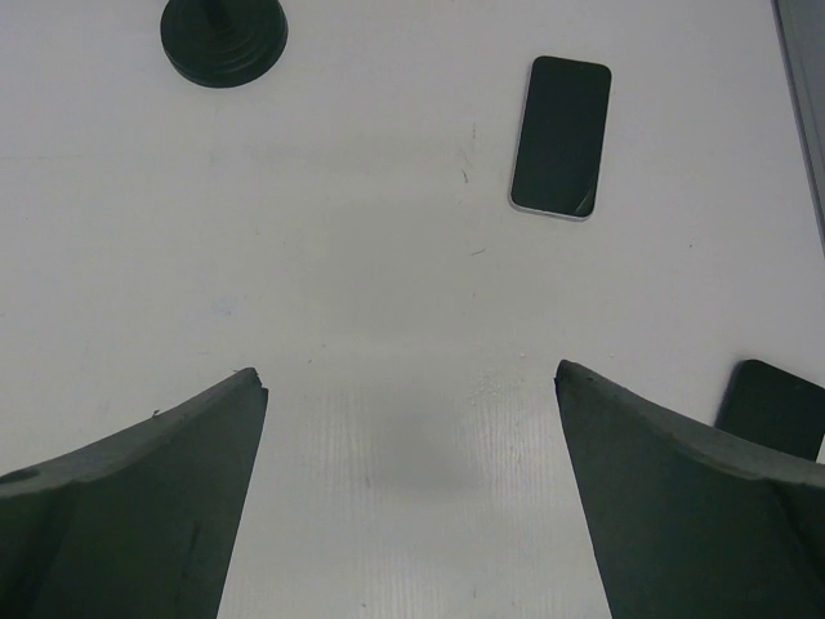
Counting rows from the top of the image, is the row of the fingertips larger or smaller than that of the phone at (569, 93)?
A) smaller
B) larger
B
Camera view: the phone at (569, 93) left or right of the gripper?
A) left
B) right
B
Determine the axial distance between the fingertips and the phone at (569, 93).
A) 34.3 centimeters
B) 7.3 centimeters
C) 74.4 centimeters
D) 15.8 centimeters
A
